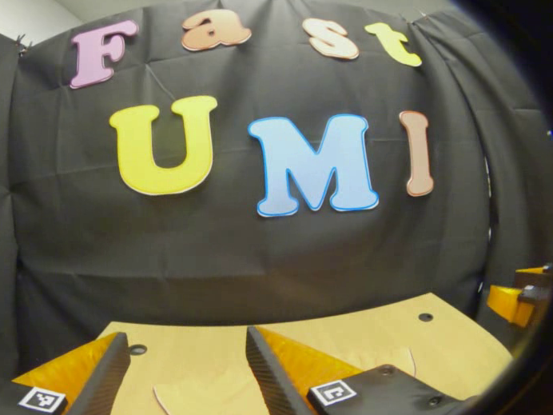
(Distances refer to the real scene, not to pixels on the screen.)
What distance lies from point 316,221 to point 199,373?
58.0cm

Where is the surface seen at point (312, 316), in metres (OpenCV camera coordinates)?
(0.149, 0.401, 0.793)

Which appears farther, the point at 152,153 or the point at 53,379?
the point at 152,153

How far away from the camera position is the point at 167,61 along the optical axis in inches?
30.50

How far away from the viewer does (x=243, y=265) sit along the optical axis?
0.752m

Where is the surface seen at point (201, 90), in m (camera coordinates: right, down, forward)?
(-0.226, -0.466, 0.784)

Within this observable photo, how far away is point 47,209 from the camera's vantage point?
655 mm

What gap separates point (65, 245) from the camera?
26.06 inches

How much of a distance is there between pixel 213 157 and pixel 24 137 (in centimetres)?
85.2

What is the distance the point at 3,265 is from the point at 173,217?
2.487 ft

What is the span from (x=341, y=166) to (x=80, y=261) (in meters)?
0.949

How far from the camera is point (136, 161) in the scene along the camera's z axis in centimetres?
72.2

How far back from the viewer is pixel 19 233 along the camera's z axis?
624 mm

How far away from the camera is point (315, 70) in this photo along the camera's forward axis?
80.9 centimetres

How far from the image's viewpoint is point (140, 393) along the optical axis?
0.370 metres

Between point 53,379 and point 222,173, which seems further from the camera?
point 222,173

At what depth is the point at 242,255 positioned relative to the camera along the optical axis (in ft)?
2.475

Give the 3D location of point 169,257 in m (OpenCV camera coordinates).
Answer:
(-0.323, 0.179, 0.723)

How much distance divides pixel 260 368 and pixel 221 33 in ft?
3.754

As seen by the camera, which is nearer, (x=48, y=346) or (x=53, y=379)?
(x=53, y=379)

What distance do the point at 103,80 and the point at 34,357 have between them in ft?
4.763
